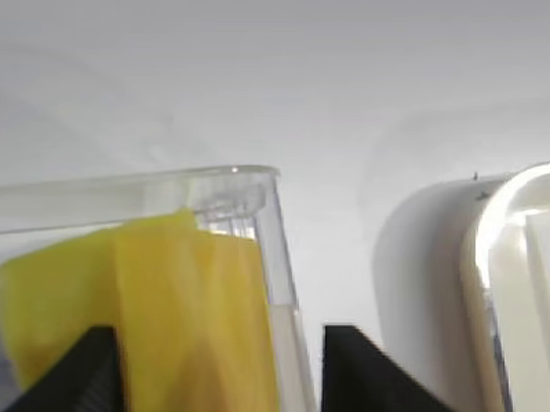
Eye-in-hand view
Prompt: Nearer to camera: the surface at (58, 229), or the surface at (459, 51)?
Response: surface at (58, 229)

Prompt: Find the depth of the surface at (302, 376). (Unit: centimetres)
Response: 20.3

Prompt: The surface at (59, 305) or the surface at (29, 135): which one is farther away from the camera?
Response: surface at (29, 135)

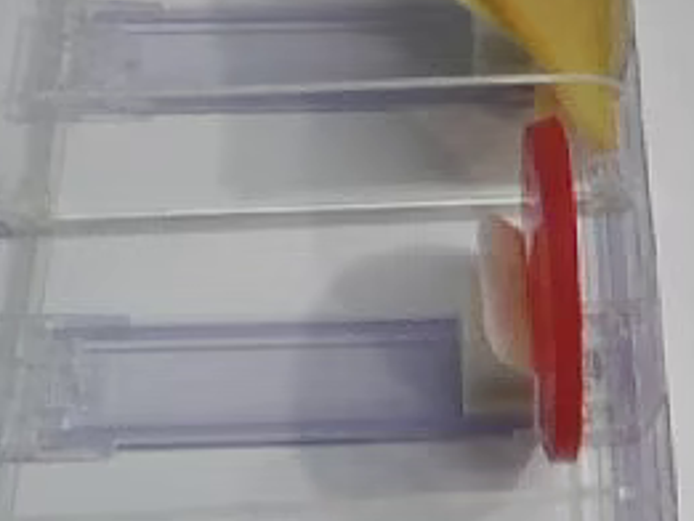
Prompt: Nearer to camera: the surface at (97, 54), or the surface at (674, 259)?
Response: surface at (674, 259)

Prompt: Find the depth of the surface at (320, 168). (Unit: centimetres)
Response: 39.5

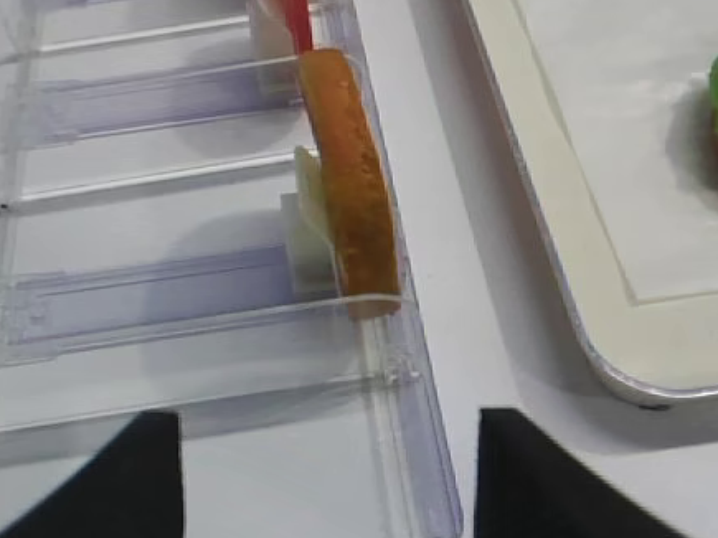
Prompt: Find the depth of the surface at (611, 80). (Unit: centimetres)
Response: 39.7

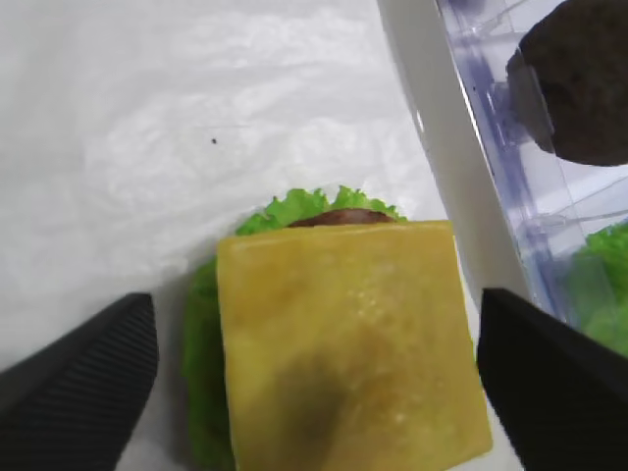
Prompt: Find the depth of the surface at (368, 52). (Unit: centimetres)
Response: 23.4

